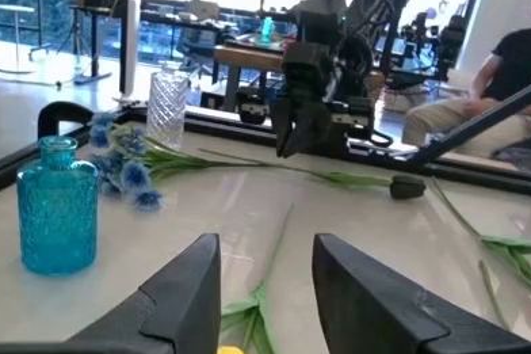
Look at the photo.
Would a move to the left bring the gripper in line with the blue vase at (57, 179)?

Yes.

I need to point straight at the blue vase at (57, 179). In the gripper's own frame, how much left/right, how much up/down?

It's 0.143 metres to the left and 0.062 metres down in the gripper's frame.

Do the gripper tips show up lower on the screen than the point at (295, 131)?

Yes.

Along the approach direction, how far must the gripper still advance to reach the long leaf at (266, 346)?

0.157 metres or so.

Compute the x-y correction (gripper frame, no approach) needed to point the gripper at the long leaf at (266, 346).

To center the long leaf at (266, 346) on the tool axis, the gripper moves 0.018 metres to the right and 0.164 metres down.

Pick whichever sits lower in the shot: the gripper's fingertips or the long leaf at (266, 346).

The long leaf at (266, 346) is lower in the shot.

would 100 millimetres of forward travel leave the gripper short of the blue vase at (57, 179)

Yes.

